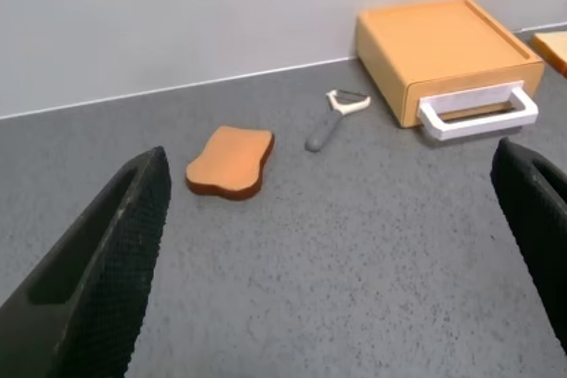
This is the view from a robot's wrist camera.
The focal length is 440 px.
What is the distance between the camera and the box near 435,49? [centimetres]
It's 62.1 centimetres away.

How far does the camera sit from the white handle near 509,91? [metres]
0.594 metres.

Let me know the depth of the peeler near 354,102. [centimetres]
66.0 centimetres.

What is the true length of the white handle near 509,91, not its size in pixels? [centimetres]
Maybe 15.1 centimetres.

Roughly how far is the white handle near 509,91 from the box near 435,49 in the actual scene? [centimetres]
~11.5 centimetres

